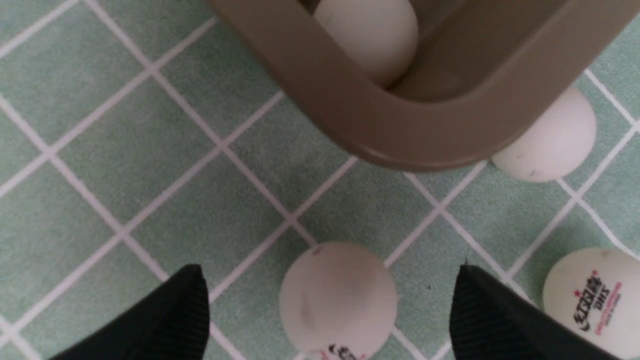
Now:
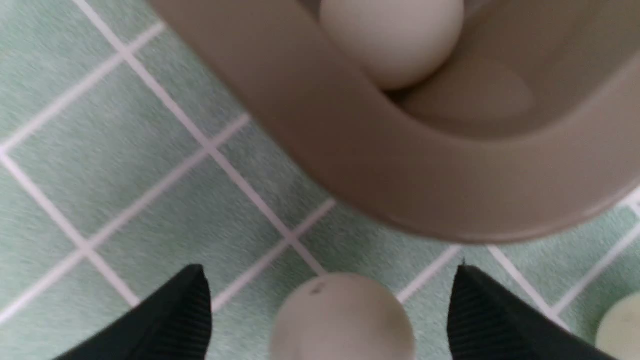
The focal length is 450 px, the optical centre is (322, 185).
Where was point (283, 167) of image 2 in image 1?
[283, 161]
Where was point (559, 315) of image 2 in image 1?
[513, 278]
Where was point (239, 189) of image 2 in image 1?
[248, 179]
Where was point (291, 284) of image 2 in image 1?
[293, 257]
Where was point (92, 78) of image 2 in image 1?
[125, 91]
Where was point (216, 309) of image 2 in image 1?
[231, 278]
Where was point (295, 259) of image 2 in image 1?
[295, 237]
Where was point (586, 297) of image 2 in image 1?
[533, 262]
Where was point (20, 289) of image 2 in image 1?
[66, 266]
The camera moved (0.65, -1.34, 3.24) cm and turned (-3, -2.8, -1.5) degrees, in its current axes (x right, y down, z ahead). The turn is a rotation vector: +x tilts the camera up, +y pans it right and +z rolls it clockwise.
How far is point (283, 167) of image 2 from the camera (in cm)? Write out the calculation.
Match in image 1: (283, 161)
Lens distortion: small
With the camera's turn undone = (283, 161) rotated by (3, 2.8, 1.5) degrees = (306, 137)
Shift in y = 137 - 167 = -30 px
Pixels from centre = 137 - 185 = -48 px
Depth = (focal length * move down - pixels from centre * move ahead) / shift = (450 * (-1.34) - (-48) * 3.24) / (-30) = (-603 - (-155.52)) / (-30) = -447.48 / (-30) = 14.9 cm
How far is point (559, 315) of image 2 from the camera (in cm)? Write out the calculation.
Match in image 1: (513, 278)
Lens distortion: small
With the camera's turn undone = (513, 278) rotated by (3, 2.8, 1.5) degrees = (535, 261)
Shift in y = 261 - 315 = -54 px
Pixels from centre = 261 - 185 = 76 px
Depth = (focal length * move down - pixels from centre * move ahead) / shift = (450 * (-1.34) - 76 * 3.24) / (-54) = (-603 - 246.24) / (-54) = -849.24 / (-54) = 15.7 cm
